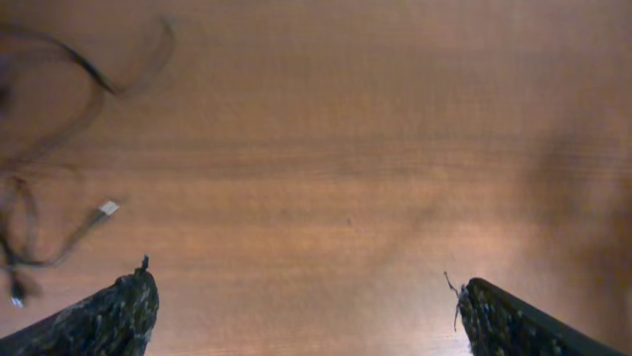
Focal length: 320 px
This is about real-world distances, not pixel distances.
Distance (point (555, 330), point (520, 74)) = 17.4 in.
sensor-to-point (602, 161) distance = 15.4 in.
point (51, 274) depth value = 11.7 in.
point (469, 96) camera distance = 15.6 in.
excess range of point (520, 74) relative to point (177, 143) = 2.8 in.
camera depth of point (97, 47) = 14.3 in.
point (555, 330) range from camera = 2.6 in.
